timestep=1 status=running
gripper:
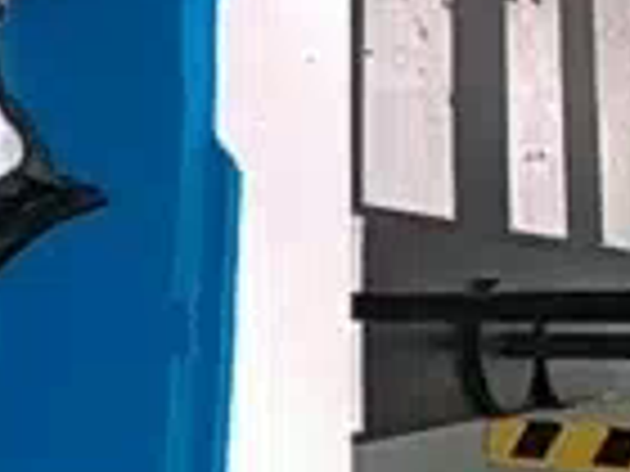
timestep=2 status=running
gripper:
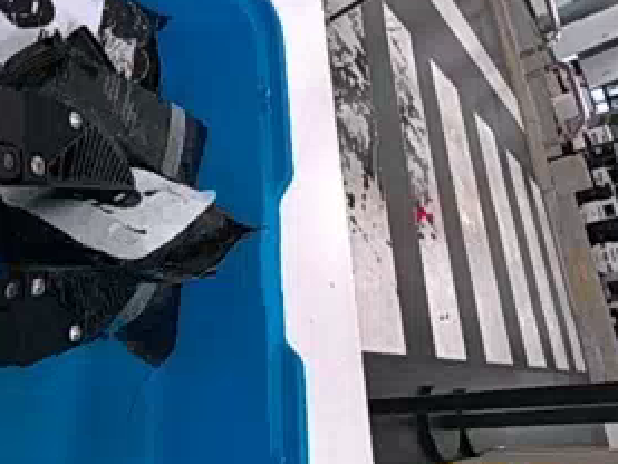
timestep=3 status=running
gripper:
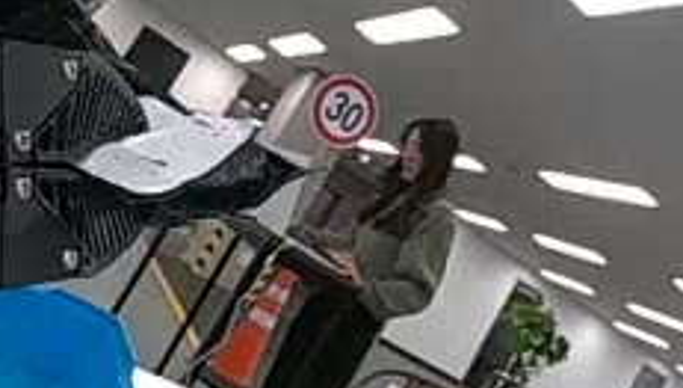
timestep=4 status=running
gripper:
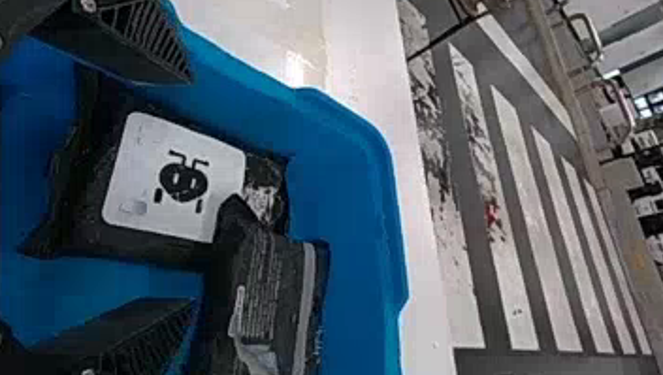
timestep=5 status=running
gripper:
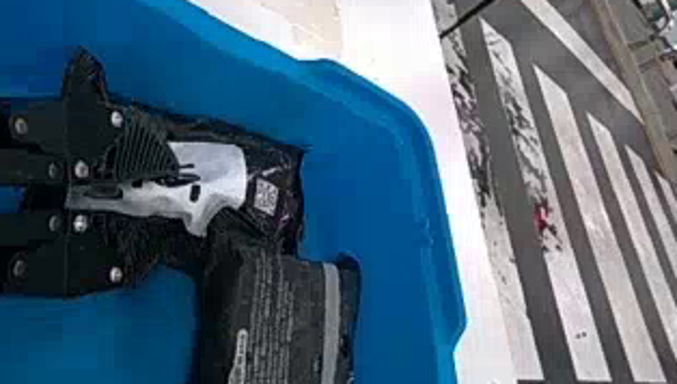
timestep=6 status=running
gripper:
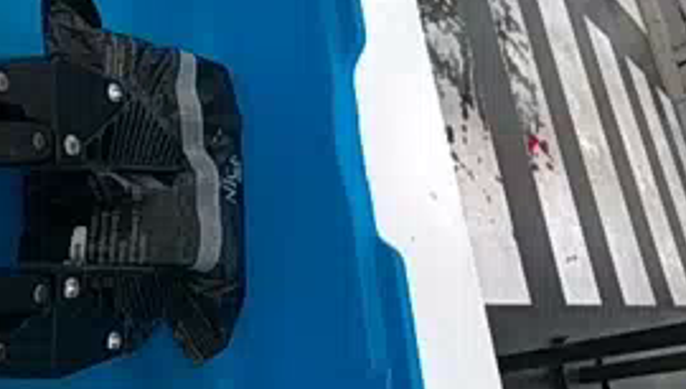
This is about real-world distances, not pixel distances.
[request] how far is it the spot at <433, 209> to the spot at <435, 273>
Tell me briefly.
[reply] Somewhere around 0.04 m.
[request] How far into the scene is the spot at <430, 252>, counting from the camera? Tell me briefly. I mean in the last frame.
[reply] The spot at <430, 252> sits about 0.32 m away.
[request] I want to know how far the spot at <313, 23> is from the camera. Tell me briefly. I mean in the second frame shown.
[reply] 0.49 m.
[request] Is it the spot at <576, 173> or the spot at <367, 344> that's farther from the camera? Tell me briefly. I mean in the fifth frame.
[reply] The spot at <576, 173> sits farther back.
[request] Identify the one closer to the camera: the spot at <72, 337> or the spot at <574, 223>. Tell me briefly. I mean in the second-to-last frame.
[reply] The closer one is the spot at <72, 337>.
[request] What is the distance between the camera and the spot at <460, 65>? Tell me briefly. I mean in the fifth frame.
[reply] 2.17 m, roughly.
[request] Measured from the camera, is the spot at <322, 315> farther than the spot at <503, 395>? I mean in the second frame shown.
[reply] No
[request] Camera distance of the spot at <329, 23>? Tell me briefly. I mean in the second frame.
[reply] The depth is 2.28 m.
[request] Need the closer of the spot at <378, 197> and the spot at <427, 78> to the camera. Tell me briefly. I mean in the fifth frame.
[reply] Closer: the spot at <378, 197>
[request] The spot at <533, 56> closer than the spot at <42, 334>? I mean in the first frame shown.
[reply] No
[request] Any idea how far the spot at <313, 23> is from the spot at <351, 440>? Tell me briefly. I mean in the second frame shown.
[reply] My estimate is 0.39 m.
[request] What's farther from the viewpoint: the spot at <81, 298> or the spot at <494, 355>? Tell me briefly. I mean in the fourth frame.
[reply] It would be the spot at <494, 355>.
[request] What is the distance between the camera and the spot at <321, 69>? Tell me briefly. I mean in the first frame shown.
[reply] Depth: 0.45 m.
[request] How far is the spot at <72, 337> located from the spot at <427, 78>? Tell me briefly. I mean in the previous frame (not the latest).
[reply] My estimate is 0.34 m.
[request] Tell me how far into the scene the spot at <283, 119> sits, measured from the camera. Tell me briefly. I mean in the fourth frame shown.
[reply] The depth is 0.25 m.
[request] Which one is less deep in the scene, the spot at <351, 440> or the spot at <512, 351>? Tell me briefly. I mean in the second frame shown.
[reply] Looks like the spot at <351, 440>.
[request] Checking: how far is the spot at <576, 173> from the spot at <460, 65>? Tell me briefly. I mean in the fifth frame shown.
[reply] I'd say 1.01 m.
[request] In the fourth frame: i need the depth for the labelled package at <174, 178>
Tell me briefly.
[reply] 0.21 m from the camera.
